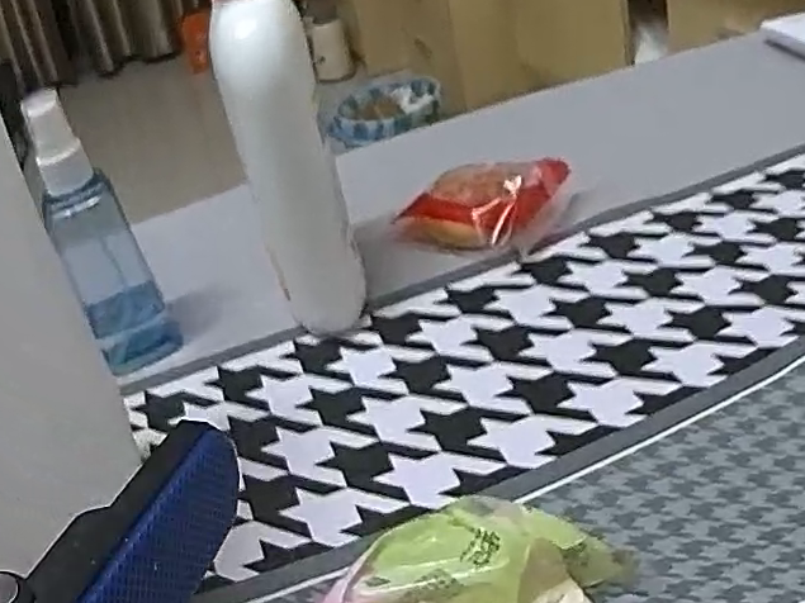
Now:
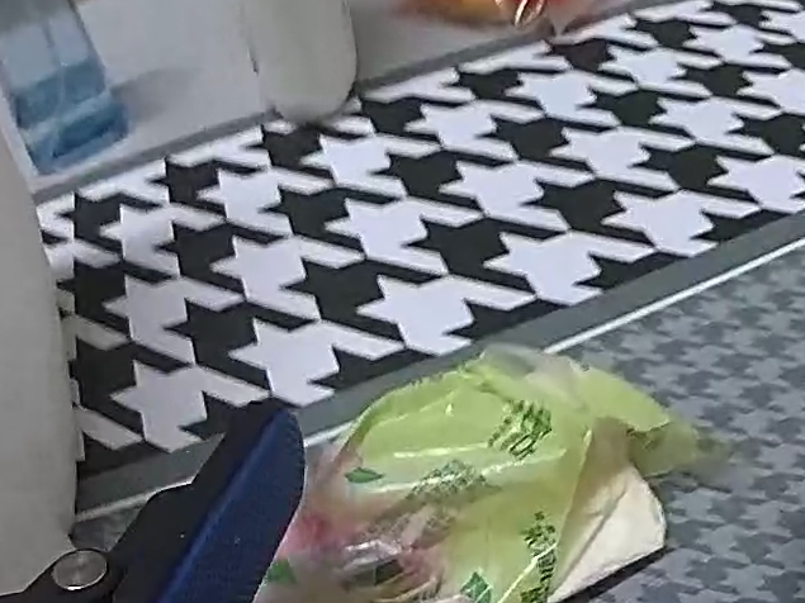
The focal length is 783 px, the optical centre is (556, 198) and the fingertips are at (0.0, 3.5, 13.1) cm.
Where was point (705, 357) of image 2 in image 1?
[633, 501]
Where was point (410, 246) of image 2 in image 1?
[411, 431]
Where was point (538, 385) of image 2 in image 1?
[494, 520]
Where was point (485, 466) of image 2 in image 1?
[458, 572]
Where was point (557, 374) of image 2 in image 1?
[509, 512]
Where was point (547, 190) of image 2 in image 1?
[515, 384]
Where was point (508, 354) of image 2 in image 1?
[478, 501]
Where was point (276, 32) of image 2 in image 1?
[301, 269]
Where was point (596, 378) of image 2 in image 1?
[539, 515]
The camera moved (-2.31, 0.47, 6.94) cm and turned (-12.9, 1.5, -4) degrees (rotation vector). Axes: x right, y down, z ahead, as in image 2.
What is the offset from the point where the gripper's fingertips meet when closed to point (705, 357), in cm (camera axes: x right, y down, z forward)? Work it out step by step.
Match in image 1: (633, 501)
Lens distortion: large, but it has little effect on this depth
With the camera's turn undone = (633, 501) rotated by (12.9, -1.5, 4) degrees = (594, 315)
Shift in x = 594 - 705 = -111 px
Pixels from centre = 594 - 556 = 38 px
Depth = (focal length * move right - pixels from centre * move ahead) / shift = (783 * (-2.31) - 38 * 6.94) / (-111) = (-1808.73 - 263.72) / (-111) = -2072.45 / (-111) = 18.7 cm
Right of the camera = (x - centre x) * depth / focal length = (705 - 556) * 18.7 / 783 = 3.6 cm
Down from the camera = (y - centre y) * depth / focal length = (357 - 198) * 18.7 / 783 = 3.8 cm
From the fingertips = (right, down, depth) - fingertips = (3.6, 3.8, 18.7) - (0.0, 3.5, 13.1) = (3.6, 0.3, 5.6) cm
Between the fingers? no
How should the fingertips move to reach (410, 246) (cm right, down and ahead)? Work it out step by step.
Match in image 1: (411, 431)
Lens distortion: too large to triangulate
Depth ≈ 21.4 cm
Right of the camera = (x - centre x) * depth / focal length = (410 - 556) * 21.4 / 783 = -4.0 cm
Down from the camera = (y - centre y) * depth / focal length = (246 - 198) * 21.4 / 783 = 1.3 cm
From the fingertips = (right, down, depth) - fingertips = (-4.0, 1.3, 21.4) - (0.0, 3.5, 13.1) = (-4.0, -2.2, 8.3) cm
Between the fingers? no
